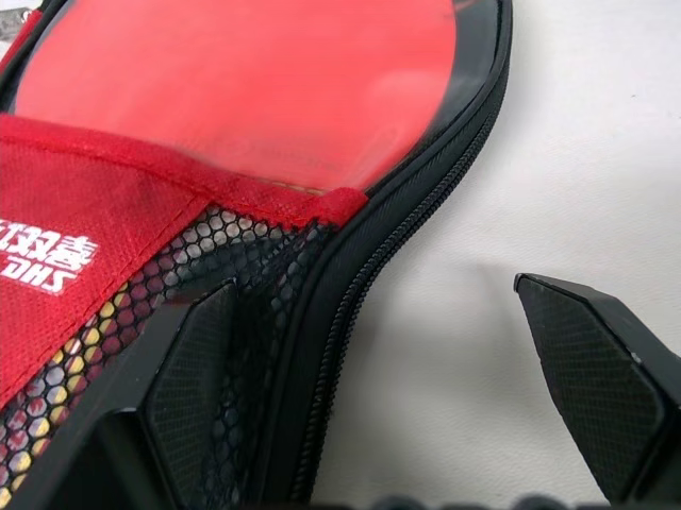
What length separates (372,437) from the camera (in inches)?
4.14

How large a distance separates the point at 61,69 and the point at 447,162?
5.55 inches

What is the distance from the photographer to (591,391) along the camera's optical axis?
0.07m

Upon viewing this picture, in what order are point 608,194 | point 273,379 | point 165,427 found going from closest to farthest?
point 165,427, point 273,379, point 608,194

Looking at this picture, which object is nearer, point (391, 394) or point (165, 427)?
point (165, 427)

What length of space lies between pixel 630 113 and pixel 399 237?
0.326ft

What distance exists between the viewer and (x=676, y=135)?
13.6cm

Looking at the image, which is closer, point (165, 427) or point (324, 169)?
point (165, 427)

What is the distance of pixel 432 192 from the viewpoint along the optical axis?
4.46 inches

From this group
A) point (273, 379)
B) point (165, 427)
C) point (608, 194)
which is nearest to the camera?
point (165, 427)

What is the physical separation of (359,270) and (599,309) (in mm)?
50

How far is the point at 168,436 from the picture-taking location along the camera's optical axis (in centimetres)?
6.3

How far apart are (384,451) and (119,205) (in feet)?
0.32

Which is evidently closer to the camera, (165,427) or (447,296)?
(165,427)

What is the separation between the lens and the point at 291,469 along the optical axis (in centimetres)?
8.6

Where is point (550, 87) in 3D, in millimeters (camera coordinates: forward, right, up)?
(147, 76, 60)

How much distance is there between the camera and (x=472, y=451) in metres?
0.10

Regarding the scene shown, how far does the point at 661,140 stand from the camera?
13.6 centimetres

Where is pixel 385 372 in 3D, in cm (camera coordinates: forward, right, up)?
(11.1, 1.3, -3.1)

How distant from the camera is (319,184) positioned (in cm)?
11.5

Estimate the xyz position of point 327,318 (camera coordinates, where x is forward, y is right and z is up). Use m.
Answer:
(0.096, -0.002, -0.014)

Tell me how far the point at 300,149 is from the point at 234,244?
3.7 centimetres

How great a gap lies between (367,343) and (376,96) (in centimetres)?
7.6
